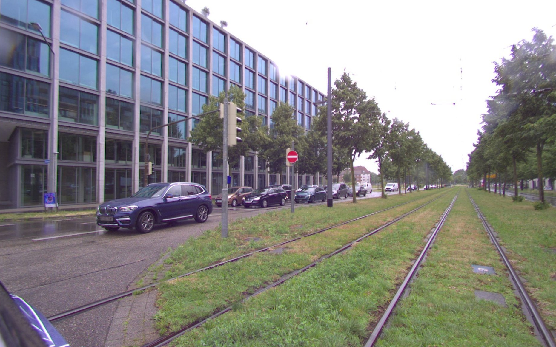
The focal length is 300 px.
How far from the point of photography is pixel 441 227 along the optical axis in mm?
11317

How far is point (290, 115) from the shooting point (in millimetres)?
37286

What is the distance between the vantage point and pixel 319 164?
45.9 metres

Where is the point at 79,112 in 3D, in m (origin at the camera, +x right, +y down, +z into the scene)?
(-18.74, -5.60, 27.87)

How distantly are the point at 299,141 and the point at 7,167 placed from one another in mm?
33849

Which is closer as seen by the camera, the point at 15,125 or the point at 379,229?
the point at 379,229

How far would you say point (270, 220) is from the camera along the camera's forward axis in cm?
1216

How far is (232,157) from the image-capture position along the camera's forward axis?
28.8m

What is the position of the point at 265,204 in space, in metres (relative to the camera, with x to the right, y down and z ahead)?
(-0.90, 2.16, 21.00)

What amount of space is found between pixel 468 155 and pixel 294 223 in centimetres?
6373

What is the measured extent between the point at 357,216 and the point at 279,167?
23.8 metres

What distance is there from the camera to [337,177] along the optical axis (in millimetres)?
55878

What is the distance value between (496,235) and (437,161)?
7036 cm

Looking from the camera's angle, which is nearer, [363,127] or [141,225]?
[141,225]

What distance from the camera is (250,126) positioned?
30758 mm

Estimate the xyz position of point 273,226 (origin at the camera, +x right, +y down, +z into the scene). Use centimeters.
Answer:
(-17, 187, 1090)

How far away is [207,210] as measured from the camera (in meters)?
12.6

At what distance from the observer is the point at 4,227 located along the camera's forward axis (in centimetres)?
1321

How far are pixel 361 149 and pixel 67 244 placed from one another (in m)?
19.9

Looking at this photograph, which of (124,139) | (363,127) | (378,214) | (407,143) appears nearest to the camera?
(378,214)

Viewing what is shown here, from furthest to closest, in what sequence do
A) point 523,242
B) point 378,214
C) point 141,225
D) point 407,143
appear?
point 407,143 → point 378,214 → point 141,225 → point 523,242

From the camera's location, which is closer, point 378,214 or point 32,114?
point 378,214

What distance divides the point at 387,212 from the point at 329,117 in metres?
6.62
